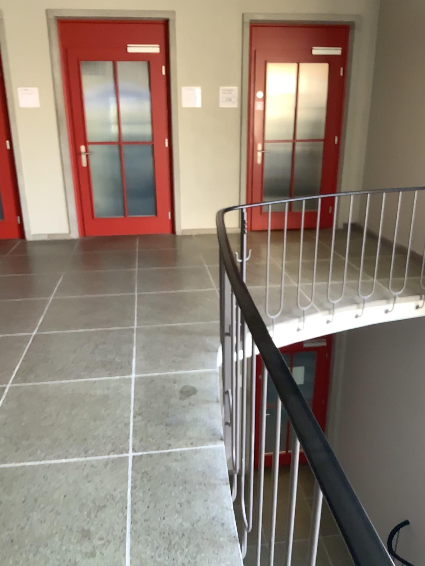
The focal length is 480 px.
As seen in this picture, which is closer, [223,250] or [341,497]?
[341,497]

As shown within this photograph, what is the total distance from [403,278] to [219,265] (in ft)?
6.62

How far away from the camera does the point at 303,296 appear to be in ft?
13.0

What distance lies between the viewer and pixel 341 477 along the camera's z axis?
0.74 meters

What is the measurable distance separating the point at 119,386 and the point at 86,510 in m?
0.86

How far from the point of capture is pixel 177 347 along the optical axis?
10.2 ft

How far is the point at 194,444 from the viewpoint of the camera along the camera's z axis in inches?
87.1

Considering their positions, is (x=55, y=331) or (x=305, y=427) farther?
(x=55, y=331)

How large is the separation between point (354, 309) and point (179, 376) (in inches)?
68.4

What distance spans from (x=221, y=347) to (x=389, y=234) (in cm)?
235

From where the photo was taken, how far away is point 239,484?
1.66 metres

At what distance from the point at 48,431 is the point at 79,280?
218 cm

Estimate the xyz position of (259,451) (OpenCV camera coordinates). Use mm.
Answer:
(122, 456, 1278)

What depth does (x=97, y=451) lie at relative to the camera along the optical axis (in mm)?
2166

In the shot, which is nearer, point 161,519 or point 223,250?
point 161,519

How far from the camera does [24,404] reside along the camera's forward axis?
8.23 feet

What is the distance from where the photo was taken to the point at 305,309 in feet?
12.4

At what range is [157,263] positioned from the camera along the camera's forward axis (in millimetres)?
4828

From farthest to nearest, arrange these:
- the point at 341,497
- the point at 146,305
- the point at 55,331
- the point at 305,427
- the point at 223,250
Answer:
the point at 146,305, the point at 55,331, the point at 223,250, the point at 305,427, the point at 341,497

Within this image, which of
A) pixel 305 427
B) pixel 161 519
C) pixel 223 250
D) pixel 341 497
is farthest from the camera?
pixel 223 250

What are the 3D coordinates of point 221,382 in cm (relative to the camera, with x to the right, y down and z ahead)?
(3, 38, 178)

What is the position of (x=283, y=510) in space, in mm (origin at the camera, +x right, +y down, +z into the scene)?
(155, 510, 1058)

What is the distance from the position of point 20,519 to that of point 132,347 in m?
1.39
